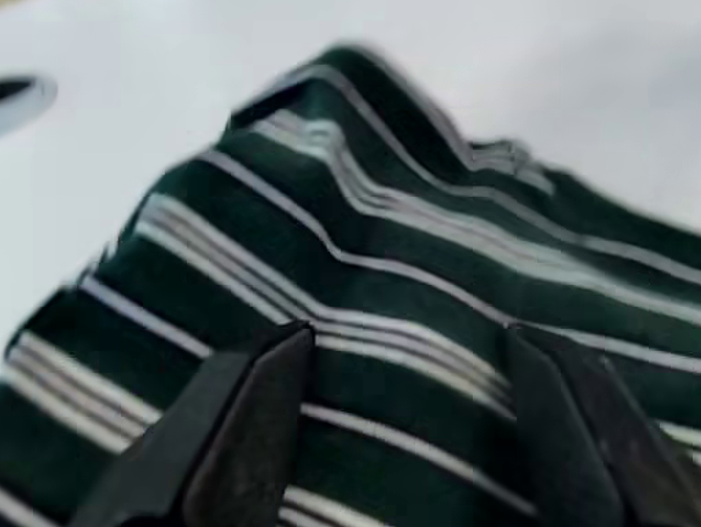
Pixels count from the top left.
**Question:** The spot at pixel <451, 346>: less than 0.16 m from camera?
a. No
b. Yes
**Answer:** b. Yes

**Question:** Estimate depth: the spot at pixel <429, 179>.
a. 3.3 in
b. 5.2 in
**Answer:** b. 5.2 in

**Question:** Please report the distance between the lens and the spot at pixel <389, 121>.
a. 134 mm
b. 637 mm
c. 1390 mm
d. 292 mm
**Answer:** a. 134 mm

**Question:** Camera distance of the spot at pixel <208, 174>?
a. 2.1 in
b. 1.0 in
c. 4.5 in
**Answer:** c. 4.5 in

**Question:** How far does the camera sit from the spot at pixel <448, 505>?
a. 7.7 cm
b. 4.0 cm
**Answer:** a. 7.7 cm

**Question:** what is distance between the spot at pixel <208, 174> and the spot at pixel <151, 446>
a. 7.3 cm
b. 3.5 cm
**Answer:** a. 7.3 cm

